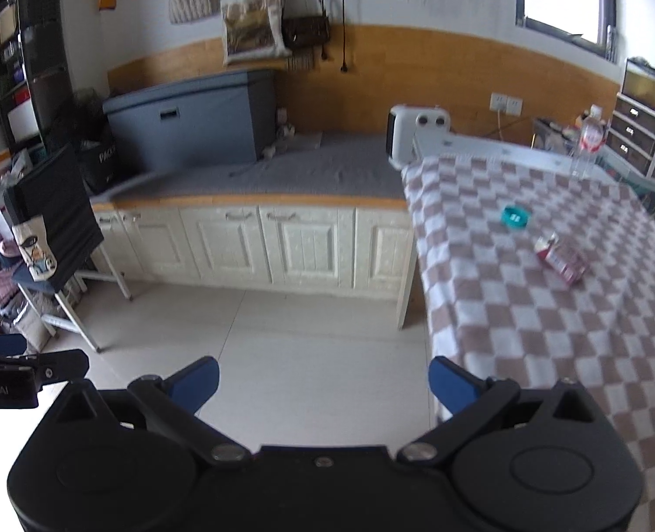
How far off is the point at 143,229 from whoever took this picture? About 50.0 inches from the camera.
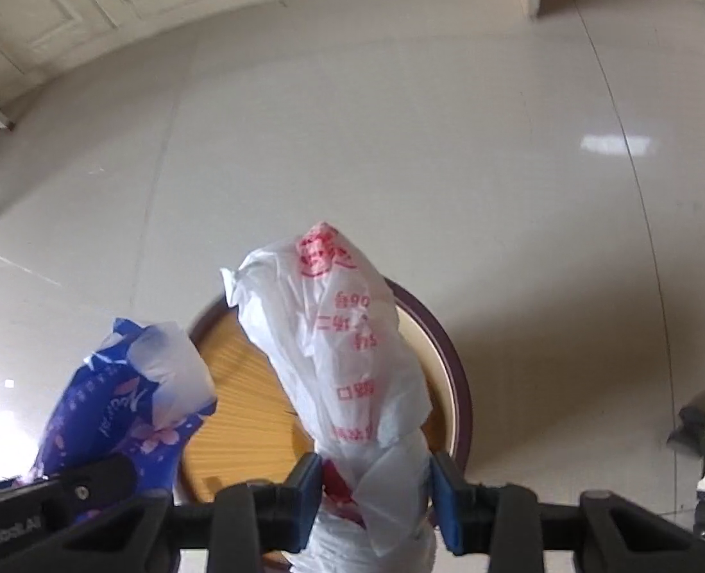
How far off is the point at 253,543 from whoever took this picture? About 2.7 inches from the camera.
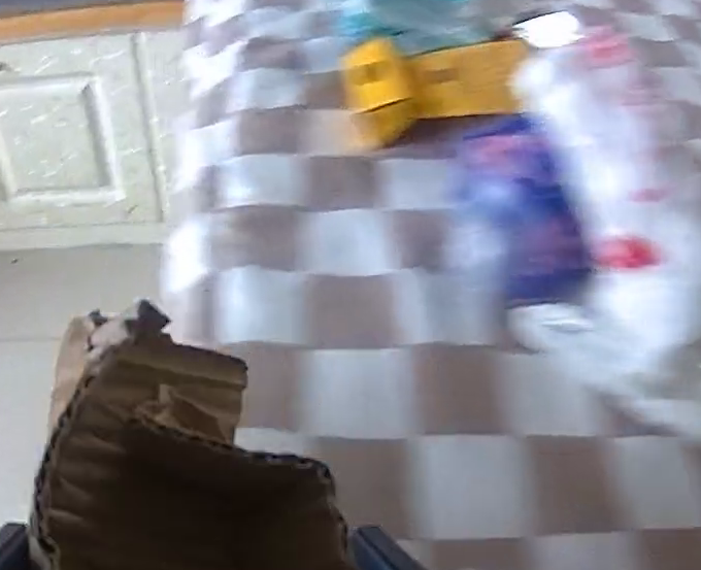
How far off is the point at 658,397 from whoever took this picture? About 11.0 inches from the camera.
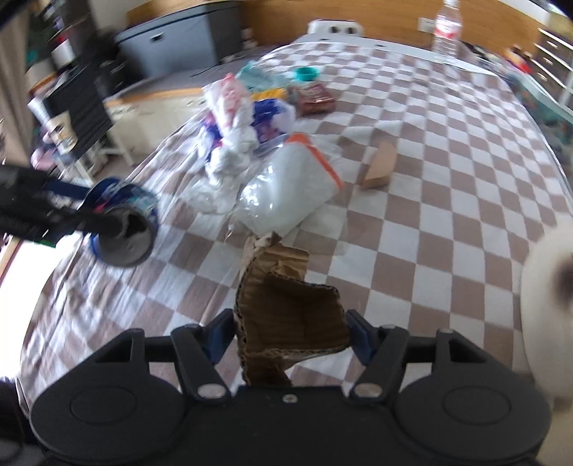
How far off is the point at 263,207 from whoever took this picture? About 9.6 inches from the camera.
